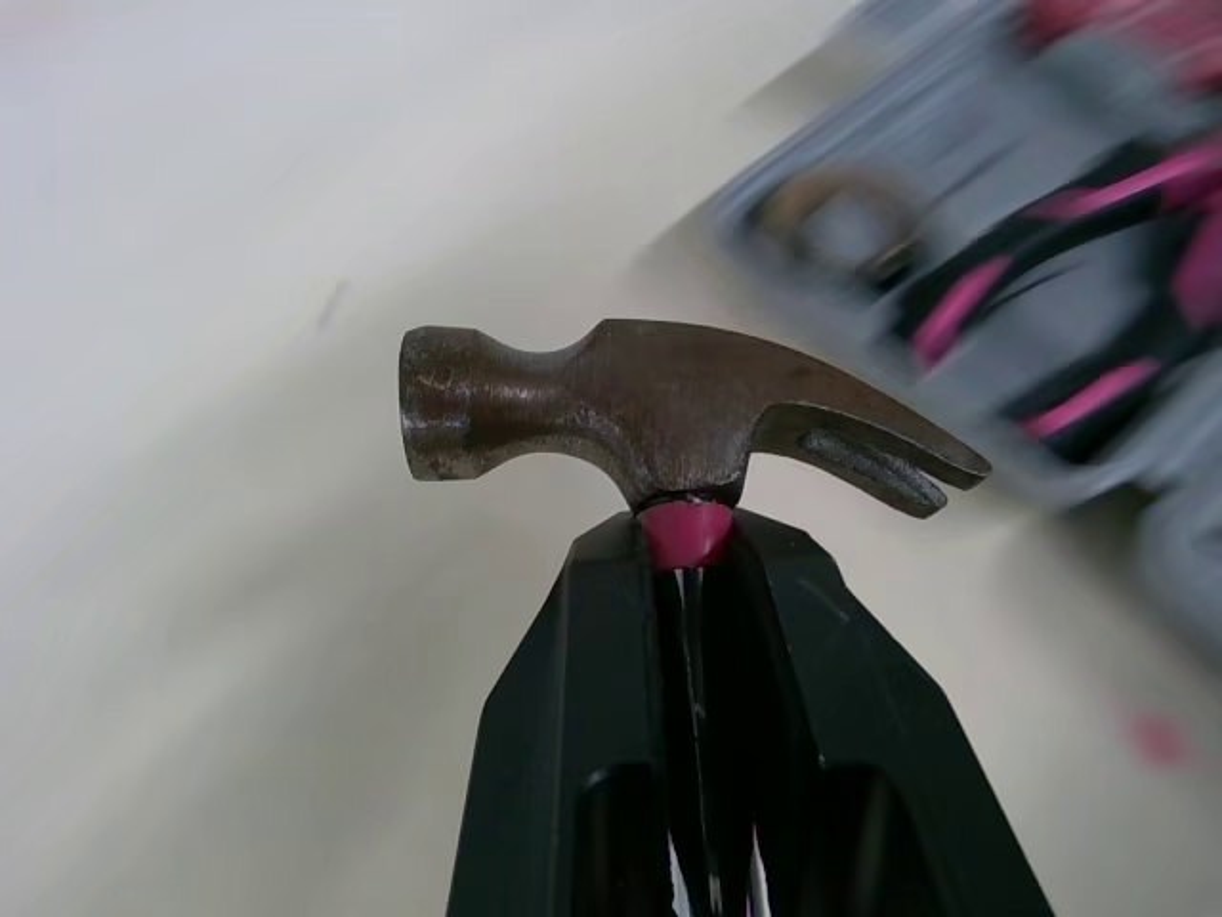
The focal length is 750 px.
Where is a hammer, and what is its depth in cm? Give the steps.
Pixel: (650, 411)
Endpoints: (402, 430), (986, 462)
Apparent size = sqrt((986 - 402)**2 + (462 - 430)**2) = 585 px
Physical size ~ 7.4 cm
Depth = focal length * physical size / apparent size = 750 * 7.4 / 585 = 9.5 cm
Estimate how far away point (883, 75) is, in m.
0.23
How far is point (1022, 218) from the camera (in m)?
0.19
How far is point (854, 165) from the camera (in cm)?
21.5
